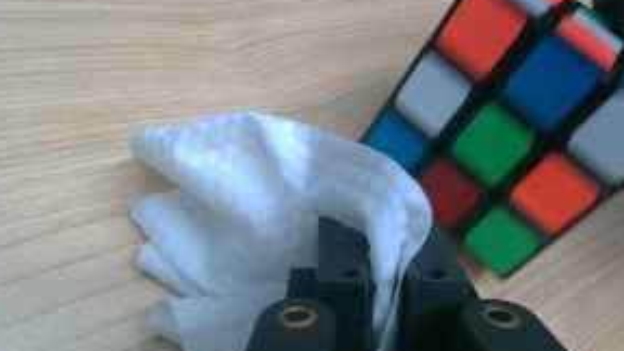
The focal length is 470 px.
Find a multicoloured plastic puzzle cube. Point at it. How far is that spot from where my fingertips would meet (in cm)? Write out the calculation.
Where the fingertips would meet: at (367, 259), depth ≈ 11.4 cm
Multicoloured plastic puzzle cube: at (531, 113), depth ≈ 11.2 cm
Ahead = object depth - fingertip depth = 11.2 - 11.4 = -0.2 cm
Right of the fingertips ≈ 3.9 cm
Down from the fingertips ≈ -3.5 cm
Straight-line distance = sqrt(ahead^2 + right^2 + down^2) = sqrt((-0.2)^2 + 3.9^2 + (-3.5)^2) = 5.2 cm
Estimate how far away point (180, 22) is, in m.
0.16
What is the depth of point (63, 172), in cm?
11.5
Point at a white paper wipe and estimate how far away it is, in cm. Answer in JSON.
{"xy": [267, 174], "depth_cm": 9.7}
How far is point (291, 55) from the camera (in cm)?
16.9
